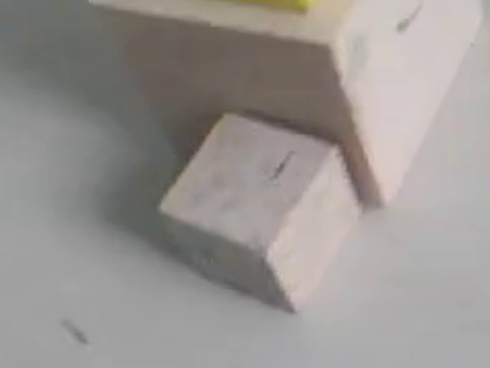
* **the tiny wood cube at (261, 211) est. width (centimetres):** 5.1
